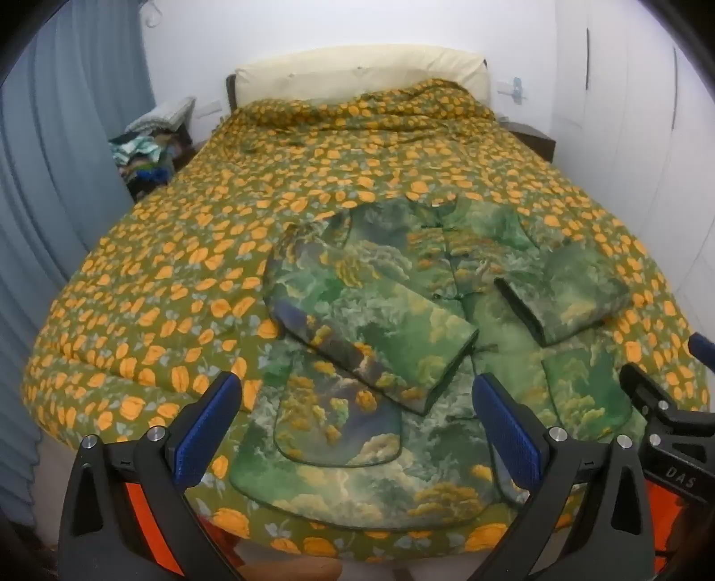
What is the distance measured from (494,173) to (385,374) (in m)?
0.787

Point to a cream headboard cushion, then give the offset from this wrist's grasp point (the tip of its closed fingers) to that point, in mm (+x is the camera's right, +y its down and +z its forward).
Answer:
[358, 72], offset (13, -1359, 1098)

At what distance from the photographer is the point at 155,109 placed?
125.6cm

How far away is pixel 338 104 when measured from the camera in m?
1.107

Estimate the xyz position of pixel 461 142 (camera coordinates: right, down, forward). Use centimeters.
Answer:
(45.0, -65.7, 98.4)

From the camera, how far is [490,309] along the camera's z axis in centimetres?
37.1

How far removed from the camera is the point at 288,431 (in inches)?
10.35

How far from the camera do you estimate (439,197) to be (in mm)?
633

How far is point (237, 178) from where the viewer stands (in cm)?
85.6

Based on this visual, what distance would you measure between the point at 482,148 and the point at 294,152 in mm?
776

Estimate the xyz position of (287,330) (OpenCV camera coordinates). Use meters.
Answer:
(-0.089, 0.044, 0.351)

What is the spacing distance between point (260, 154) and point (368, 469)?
3.992 feet

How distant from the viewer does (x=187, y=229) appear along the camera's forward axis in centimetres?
64.0

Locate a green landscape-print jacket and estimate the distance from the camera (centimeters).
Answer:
(393, 340), 33.0 centimeters

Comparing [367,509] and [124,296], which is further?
[124,296]

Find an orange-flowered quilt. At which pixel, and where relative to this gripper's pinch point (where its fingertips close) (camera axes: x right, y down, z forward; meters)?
[179, 250], offset (-0.435, -0.148, 0.443)

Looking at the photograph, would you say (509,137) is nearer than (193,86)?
Yes

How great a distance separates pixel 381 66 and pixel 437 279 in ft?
5.076

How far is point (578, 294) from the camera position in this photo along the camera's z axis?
1.096ft

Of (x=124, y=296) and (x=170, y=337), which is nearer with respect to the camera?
(x=170, y=337)
